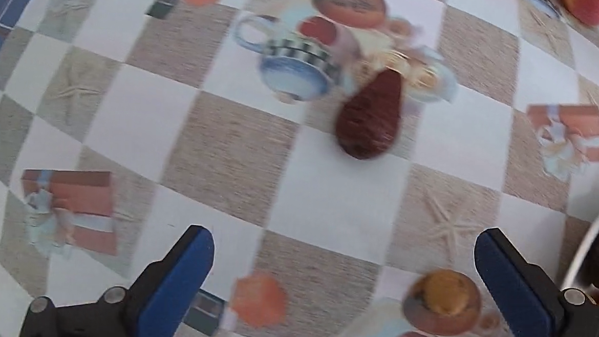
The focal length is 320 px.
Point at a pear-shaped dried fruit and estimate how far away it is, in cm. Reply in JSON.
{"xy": [368, 120], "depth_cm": 15.4}
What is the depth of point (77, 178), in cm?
14.5
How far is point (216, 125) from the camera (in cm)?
16.9
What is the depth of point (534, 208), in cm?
18.1
